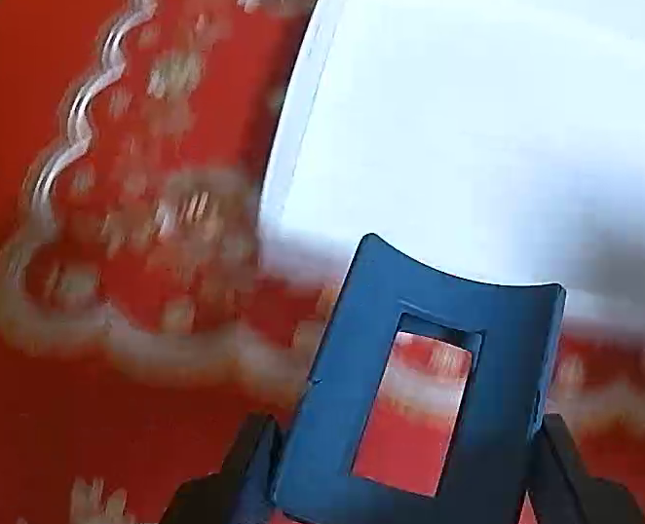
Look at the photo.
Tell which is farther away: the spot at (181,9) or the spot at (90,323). the spot at (181,9)
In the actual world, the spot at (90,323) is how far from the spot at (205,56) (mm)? 141 millimeters
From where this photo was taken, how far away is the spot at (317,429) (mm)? 115 millimeters
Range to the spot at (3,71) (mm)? 269 millimeters
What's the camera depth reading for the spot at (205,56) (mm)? 279 millimeters
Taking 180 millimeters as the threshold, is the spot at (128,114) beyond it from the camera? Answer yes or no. yes
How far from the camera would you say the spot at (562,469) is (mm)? 93 millimeters
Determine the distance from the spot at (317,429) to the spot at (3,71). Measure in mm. 262 millimeters
